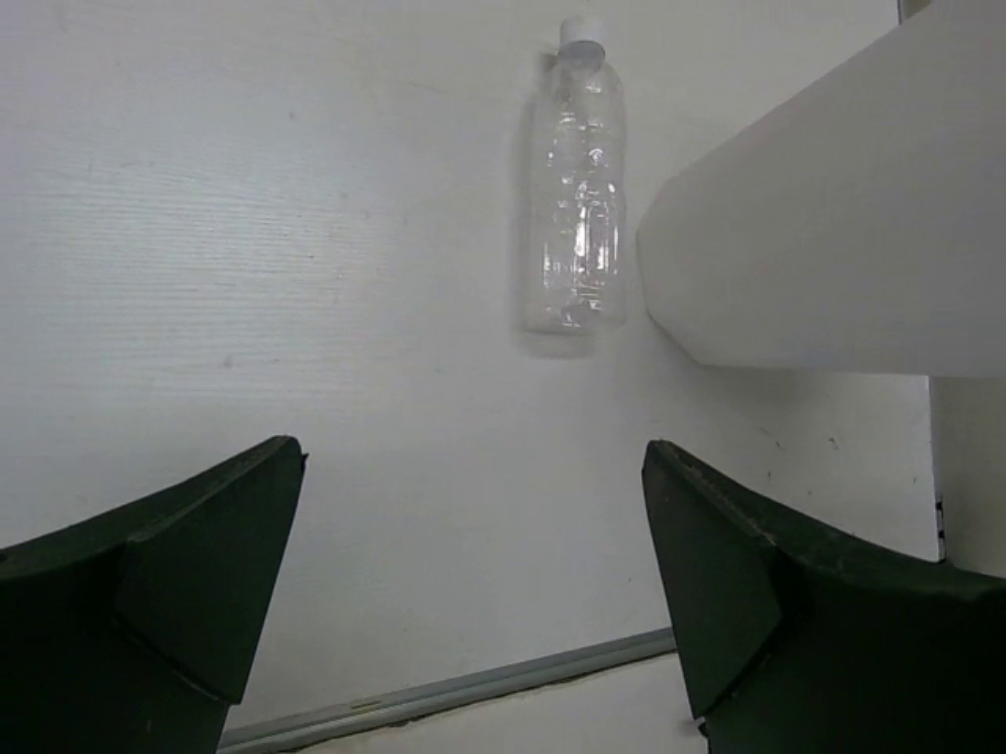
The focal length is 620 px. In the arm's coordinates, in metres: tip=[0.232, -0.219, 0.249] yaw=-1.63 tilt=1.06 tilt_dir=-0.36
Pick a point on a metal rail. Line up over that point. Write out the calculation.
Metal rail: pixel (456, 688)
Going straight down, the gripper lands at: (294, 448)
Error right in the image ≈ 0.105 m
Error up in the image ≈ -0.152 m
Image right, in the arm's axes = (cos(yaw), sin(yaw)) = (cos(-1.63), sin(-1.63)) = (-0.059, -0.998)
Image up, in the arm's axes = (-sin(yaw), cos(yaw)) = (0.998, -0.059)
Move = error right * image right + error up * image up = 0.105 * (-0.059, -0.998) + (-0.152) * (0.998, -0.059) = (-0.158, -0.096) m
New position = tip + move = (0.232, -0.219) + (-0.158, -0.096) = (0.074, -0.315) m
Length of the move = sqrt((-0.158)^2 + (-0.096)^2) = 0.185 m
Lined up already (within 0.02 m)? 0.185 >= 0.02, so no
